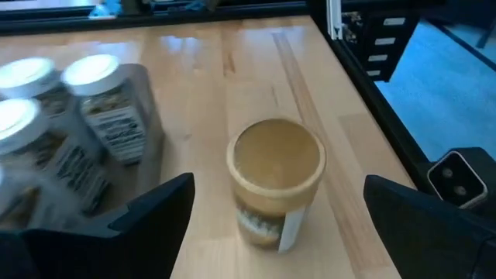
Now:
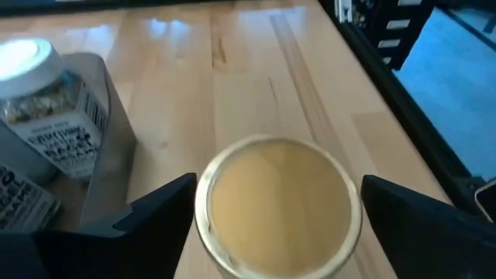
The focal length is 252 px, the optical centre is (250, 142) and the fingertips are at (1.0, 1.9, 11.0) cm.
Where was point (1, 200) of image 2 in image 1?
[77, 169]
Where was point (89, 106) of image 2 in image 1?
[137, 104]
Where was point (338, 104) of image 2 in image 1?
[328, 107]
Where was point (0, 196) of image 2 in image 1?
[77, 166]
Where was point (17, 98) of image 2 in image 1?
[93, 96]
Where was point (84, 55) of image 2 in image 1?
[132, 66]
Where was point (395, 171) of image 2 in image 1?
[372, 161]
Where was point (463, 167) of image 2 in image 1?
[423, 155]
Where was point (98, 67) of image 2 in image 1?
[144, 75]
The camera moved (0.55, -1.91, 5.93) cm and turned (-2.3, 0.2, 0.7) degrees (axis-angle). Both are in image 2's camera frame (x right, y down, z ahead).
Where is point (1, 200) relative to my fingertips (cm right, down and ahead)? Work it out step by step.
Same point in image 1: (77, 169)
Lens distortion: small
Without the rotation = (77, 169) rotated by (2.3, -0.2, -0.7) degrees = (77, 161)
Disparity in x = 77 − 1 = 76 px
Pixels from centre = 77 − 250 = -173 px
Depth = (focal length × move right − pixels from centre × move ahead) / disparity = (252 × 0.55 − (-173) × 5.93) / 76 = (138.6 − (-1025.89)) / 76 = 1164.49 / 76 = 15.3 cm
Right of the camera ≈ -15.3 cm
Down from the camera ≈ 3.6 cm
From the fingertips = (right, down, depth) − fingertips = (-15.3, 3.6, 15.3) − (1.0, 1.9, 11.0) = (-16.3, 1.7, 4.3) cm
If I closed now, would that point be between the fingertips? no
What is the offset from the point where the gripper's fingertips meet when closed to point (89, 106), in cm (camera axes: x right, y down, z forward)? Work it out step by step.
Same point in image 1: (137, 104)
Lens distortion: small
Without the rotation = (137, 104) rotated by (2.3, -0.2, -0.7) degrees = (135, 95)
Disparity in x = 135 − 89 = 46 px
Pixels from centre = 135 − 250 = -115 px
Depth = (focal length × move right − pixels from centre × move ahead) / disparity = (252 × 0.55 − (-115) × 5.93) / 46 = (138.6 − (-681.95)) / 46 = 820.55 / 46 = 17.8 cm
Right of the camera = (x − centre x) × depth / focal length = (89 − 250) × 17.8 / 252 = -11.4 cm
Down from the camera = (y − centre y) × depth / focal length = (106 − 142) × 17.8 / 252 = -2.5 cm
From the fingertips = (right, down, depth) − fingertips = (-11.4, -2.5, 17.8) − (1.0, 1.9, 11.0) = (-12.4, -4.4, 6.8) cm
If I closed now, would that point be between the fingertips? no
